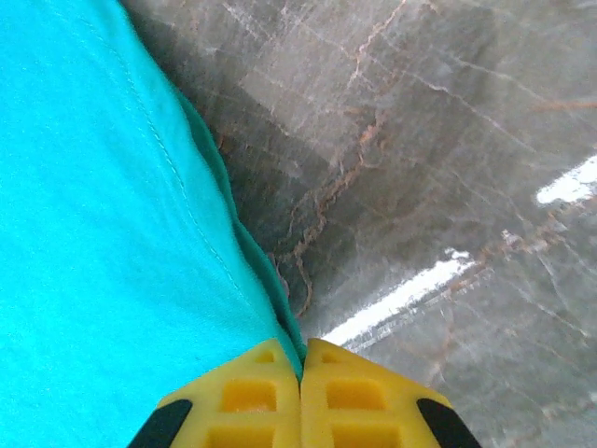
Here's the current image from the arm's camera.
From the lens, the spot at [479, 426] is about 124 millimetres away.
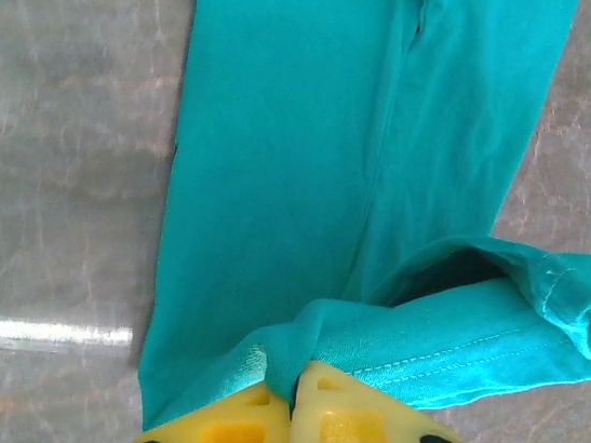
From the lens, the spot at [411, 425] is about 65 millimetres away.
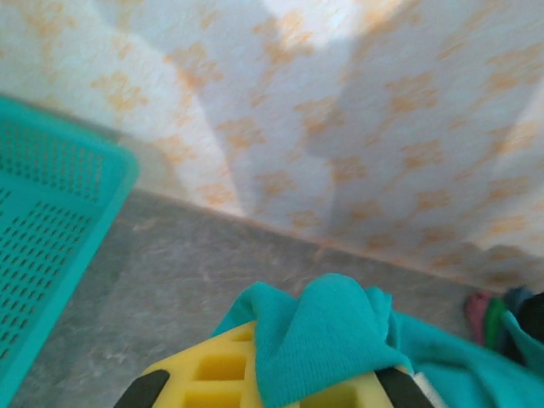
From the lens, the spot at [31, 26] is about 312 millimetres away.
